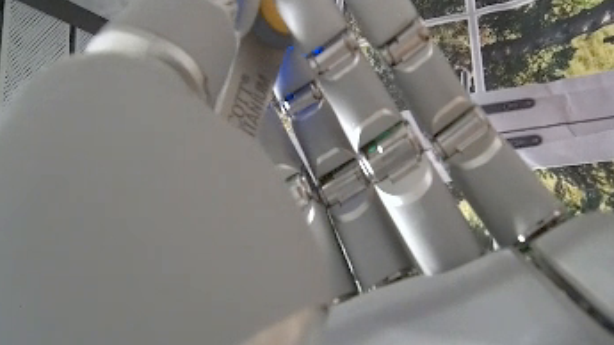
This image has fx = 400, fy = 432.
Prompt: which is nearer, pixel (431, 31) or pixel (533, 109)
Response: pixel (533, 109)

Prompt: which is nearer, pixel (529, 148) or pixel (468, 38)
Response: pixel (529, 148)

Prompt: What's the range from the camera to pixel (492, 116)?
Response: 48.1 cm

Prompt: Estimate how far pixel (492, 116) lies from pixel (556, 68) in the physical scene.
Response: 9.3 cm

